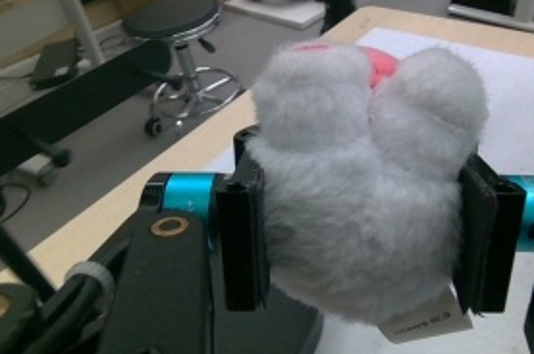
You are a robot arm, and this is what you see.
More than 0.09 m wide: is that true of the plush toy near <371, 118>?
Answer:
no
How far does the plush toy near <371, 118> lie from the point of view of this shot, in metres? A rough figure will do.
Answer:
About 0.09 m from the camera.
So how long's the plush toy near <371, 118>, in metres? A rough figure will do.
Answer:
0.06 m or so.
